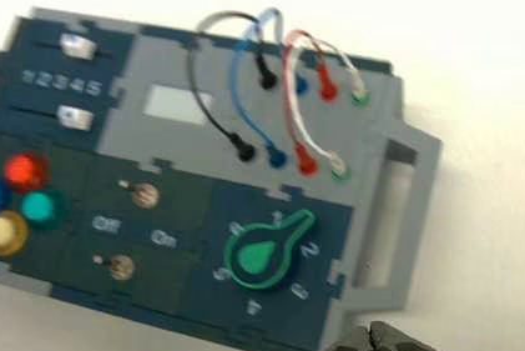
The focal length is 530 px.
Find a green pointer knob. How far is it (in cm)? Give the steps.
Location: (258, 250)
Opposite edges: (240, 229), (291, 256)
Size in the image = √((291 - 240)² + (256 - 229)²) = 58 px
Physical size ≈ 3.8 cm
Distance from the camera = focal length · physical size / size in the image = 530 · 3.8 / 58 = 34.7 cm
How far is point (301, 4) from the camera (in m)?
0.494
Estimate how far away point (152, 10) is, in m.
0.515
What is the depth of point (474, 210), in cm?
43.6
